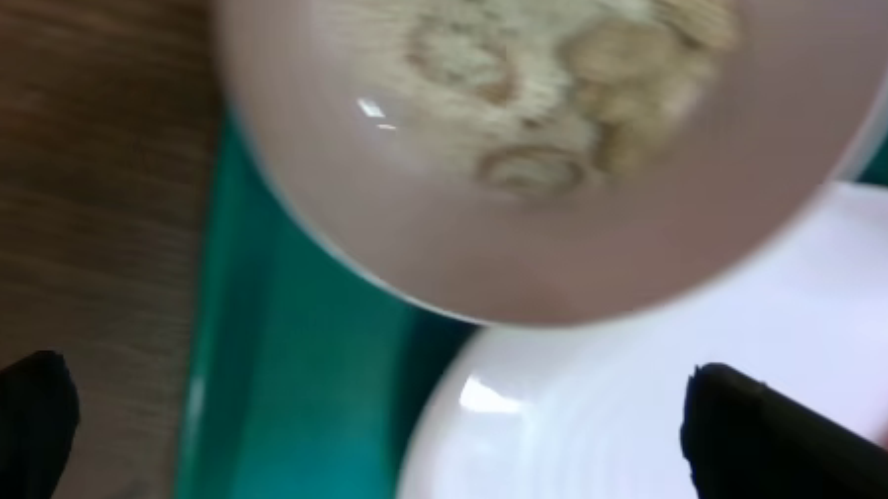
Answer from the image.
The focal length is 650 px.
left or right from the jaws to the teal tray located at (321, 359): left
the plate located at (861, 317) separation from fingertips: 15.5 cm
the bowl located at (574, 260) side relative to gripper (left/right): right
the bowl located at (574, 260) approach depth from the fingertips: 4.5 cm
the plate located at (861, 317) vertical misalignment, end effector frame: 4.3 cm down
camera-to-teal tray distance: 17.7 cm
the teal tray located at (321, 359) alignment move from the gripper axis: 1.6 cm left, 5.5 cm down
